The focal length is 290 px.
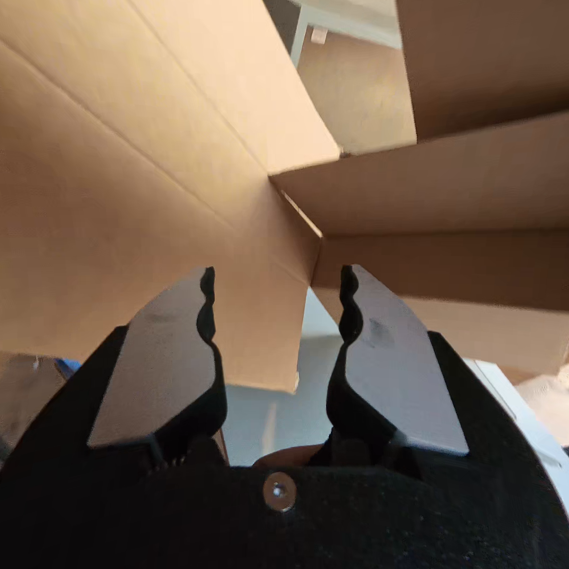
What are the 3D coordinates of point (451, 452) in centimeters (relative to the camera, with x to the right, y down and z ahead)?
(3.4, 3.4, 6.0)

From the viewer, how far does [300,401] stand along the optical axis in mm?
604

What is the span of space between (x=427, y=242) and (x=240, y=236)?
193 millimetres

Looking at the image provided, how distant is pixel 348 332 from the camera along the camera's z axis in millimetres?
104

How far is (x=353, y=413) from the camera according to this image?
0.069m

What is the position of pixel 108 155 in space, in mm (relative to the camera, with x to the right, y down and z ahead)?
(-95, -69, 158)

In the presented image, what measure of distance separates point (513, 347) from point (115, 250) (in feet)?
0.997

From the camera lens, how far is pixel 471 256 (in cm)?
26.4

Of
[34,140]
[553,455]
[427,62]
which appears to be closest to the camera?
[34,140]

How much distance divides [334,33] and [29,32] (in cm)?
260.5

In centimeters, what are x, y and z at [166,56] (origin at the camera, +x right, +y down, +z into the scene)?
(-7.9, -15.3, 19.8)

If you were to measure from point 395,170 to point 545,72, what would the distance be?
0.304ft

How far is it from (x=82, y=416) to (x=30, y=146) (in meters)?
0.133

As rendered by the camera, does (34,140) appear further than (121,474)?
Yes

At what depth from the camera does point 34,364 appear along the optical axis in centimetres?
113.5

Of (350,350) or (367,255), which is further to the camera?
(367,255)

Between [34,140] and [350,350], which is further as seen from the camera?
[34,140]

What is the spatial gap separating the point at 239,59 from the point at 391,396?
0.319m

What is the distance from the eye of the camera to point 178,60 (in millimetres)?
206

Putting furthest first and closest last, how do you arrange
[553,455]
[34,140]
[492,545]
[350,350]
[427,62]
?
1. [553,455]
2. [427,62]
3. [34,140]
4. [350,350]
5. [492,545]

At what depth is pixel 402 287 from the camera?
29.3cm

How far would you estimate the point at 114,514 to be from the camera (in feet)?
0.150

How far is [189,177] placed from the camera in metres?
0.216
